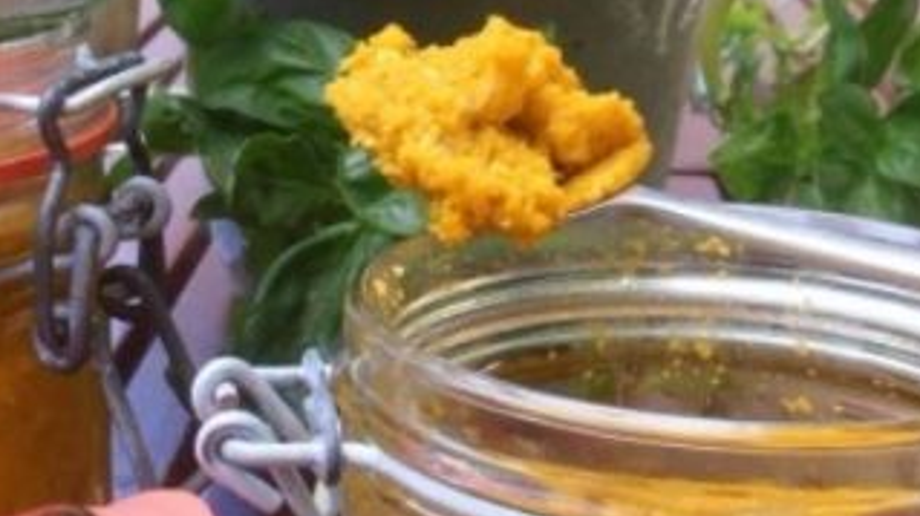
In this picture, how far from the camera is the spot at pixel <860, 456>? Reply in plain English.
The spot at pixel <860, 456> sits 11.3 inches from the camera.
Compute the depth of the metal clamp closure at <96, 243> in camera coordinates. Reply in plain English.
Measured from the camera, the metal clamp closure at <96, 243> is 14.1 inches away.
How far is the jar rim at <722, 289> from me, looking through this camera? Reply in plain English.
The range from the camera to the jar rim at <722, 289> is 13.9 inches.
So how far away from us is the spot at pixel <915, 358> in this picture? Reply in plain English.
The range from the camera to the spot at pixel <915, 358> is 13.4 inches.
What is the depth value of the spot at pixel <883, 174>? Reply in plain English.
The spot at pixel <883, 174> lies at roughly 16.5 inches from the camera.
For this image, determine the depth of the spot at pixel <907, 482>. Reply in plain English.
The camera sees the spot at pixel <907, 482> at a depth of 11.4 inches.
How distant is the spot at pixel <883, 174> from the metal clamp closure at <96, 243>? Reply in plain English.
A string stretched from the metal clamp closure at <96, 243> to the spot at pixel <883, 174> would measure 5.3 inches.
